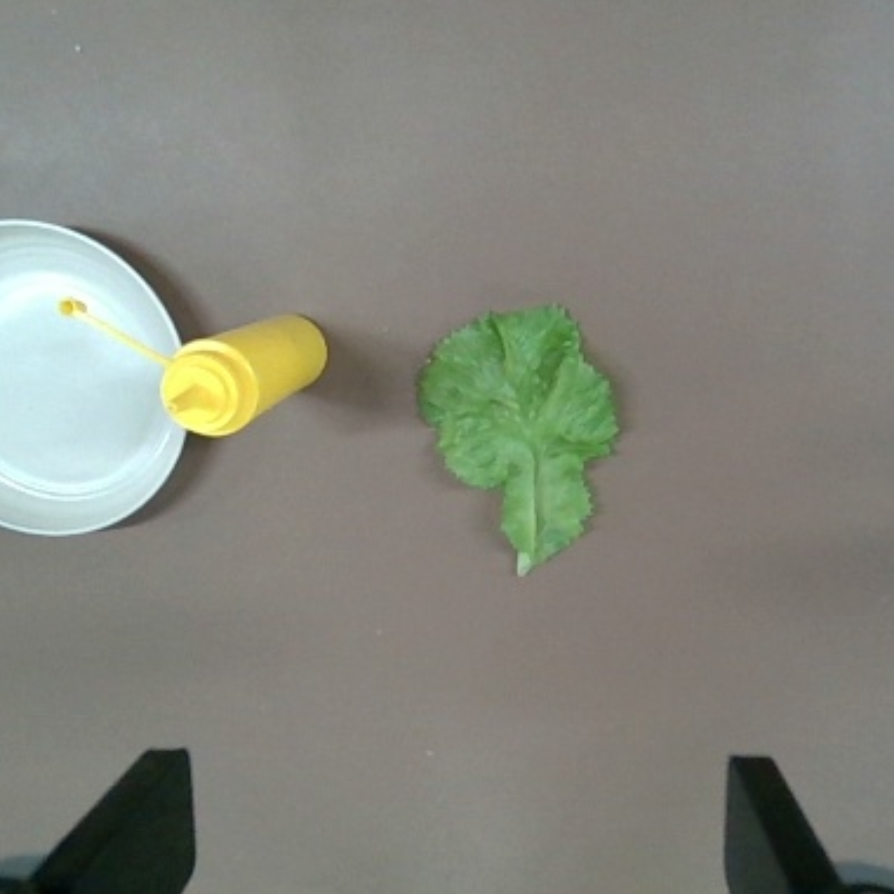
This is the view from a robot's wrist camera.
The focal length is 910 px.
[request] Q: lateral offset of the green lettuce leaf from the end effector's fingertips.
[reply] 0.9 centimetres right
[request] In the wrist image, what vertical offset does the green lettuce leaf have from the end effector's pointing axis?
[reply] 3.7 centimetres up
[request] Need depth of the green lettuce leaf from the camera.
[reply] ~56.4 centimetres
